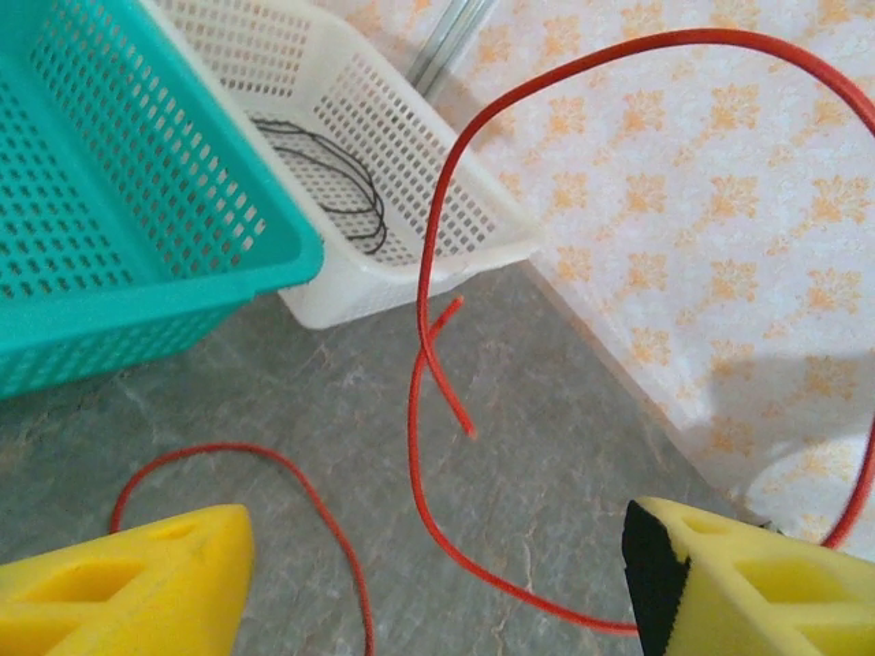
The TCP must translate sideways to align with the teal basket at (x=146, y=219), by 191 mm to the left.
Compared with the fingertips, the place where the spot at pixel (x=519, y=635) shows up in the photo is lower.
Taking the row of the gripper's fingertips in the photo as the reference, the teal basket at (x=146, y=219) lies above it.
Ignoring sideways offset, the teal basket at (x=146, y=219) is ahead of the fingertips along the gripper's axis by 274 mm.
